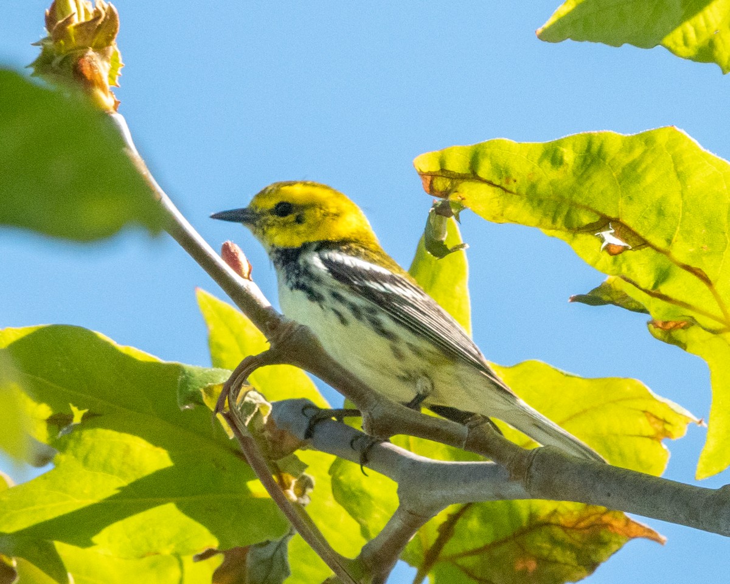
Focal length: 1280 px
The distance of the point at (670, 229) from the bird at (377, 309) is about 0.123 meters.
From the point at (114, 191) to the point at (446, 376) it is 0.197 meters.
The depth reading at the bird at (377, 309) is 0.317 meters.
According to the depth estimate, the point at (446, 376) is 0.308 meters from the camera.
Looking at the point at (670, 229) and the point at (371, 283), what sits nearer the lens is the point at (670, 229).
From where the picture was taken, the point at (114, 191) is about 0.118 meters away.
